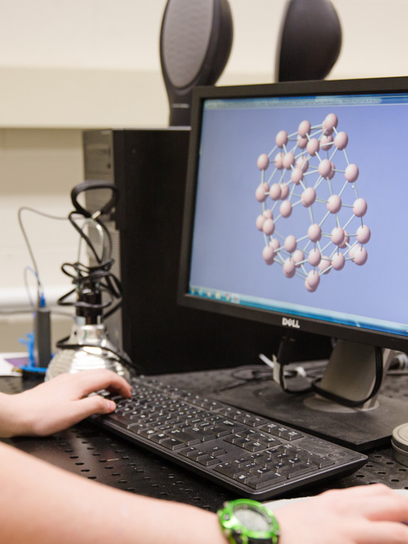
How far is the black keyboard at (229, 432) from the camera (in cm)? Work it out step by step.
Endpoints: (114, 398), (335, 477)
Actual span ≈ 24.6 cm
Span in the image = √((335 − 114)² + (477 − 398)²) = 235 px
Focal length ≈ 720 px
Distance from the camera = focal length × actual span ÷ span in the image = 720 × 24.6 ÷ 235 = 75.4 cm
